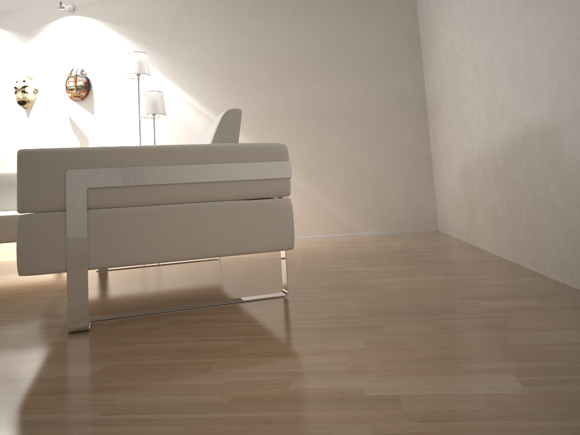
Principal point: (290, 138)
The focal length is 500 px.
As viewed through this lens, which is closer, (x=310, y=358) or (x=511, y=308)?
(x=310, y=358)

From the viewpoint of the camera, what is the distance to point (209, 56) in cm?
471

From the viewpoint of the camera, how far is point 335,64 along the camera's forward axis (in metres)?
4.56

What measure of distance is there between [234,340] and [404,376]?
51 cm

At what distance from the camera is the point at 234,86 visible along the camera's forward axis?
15.2 ft

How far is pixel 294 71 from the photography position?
460 cm

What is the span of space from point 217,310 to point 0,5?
468 cm

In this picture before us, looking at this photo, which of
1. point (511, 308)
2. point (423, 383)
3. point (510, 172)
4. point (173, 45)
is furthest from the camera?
point (173, 45)

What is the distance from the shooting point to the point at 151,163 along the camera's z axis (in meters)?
1.66

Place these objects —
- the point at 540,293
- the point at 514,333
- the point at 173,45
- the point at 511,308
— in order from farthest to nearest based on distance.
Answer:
1. the point at 173,45
2. the point at 540,293
3. the point at 511,308
4. the point at 514,333

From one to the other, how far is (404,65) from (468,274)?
2701mm

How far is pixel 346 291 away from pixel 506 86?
3.88 feet

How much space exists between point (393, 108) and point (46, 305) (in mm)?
3243

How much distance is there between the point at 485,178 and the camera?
2727 millimetres

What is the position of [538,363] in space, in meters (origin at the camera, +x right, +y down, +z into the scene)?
(0.51, 0.47, 1.02)

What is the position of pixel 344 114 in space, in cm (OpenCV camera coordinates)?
(49, -22, 450)

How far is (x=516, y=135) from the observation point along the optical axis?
218cm

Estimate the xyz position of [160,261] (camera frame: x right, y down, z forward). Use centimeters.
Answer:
(-42, 40, 163)

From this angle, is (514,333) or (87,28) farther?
(87,28)

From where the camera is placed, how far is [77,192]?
157cm

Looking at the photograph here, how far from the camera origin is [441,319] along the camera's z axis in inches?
55.6

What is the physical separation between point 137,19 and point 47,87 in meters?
1.11

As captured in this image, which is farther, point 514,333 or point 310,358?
point 514,333
